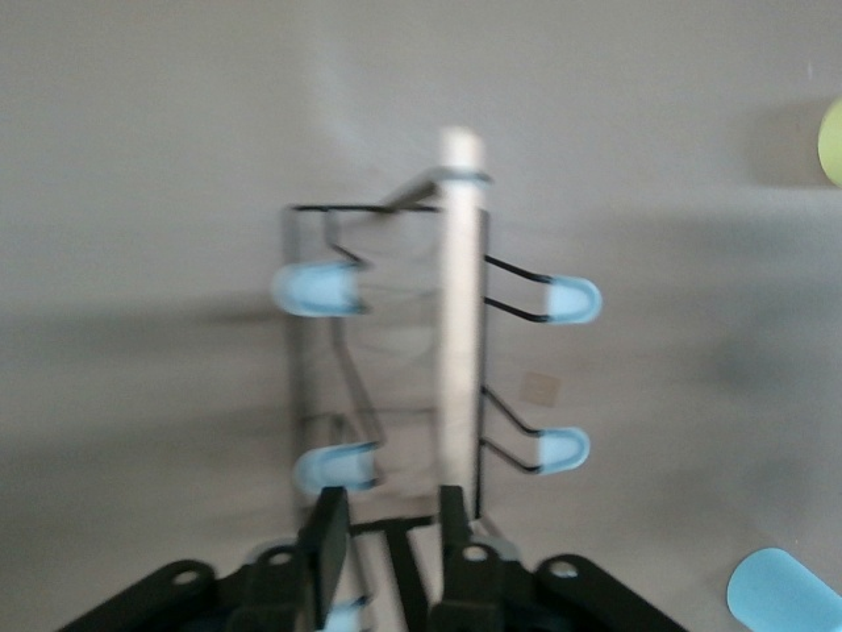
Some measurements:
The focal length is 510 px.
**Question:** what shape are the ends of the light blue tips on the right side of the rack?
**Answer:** They're rounded.

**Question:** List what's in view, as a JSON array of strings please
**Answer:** ["black wire rack with light blue tips", "white upright bar", "light blue rounded object", "yellow-green rounded object", "black gripper", "grey surface"]

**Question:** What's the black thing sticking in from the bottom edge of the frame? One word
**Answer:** Gripper

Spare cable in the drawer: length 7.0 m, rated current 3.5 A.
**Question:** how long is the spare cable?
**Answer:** 7.0 m

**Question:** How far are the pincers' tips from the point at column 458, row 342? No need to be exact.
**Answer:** Roughly 7 centimeters.

